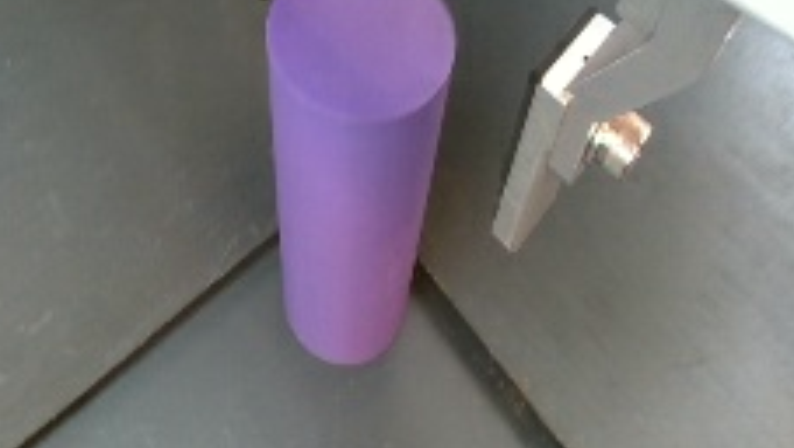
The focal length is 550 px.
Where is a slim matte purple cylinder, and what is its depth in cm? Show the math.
Pixel: (358, 47)
Edges: (278, 159), (431, 159)
Span in the image = 431 - 278 = 153 px
Actual span: about 4.2 cm
Depth = focal length * actual span / span in the image = 550 * 4.2 / 153 = 15.1 cm
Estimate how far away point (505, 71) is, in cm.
20.6
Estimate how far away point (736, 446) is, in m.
0.16
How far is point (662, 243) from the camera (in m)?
0.18
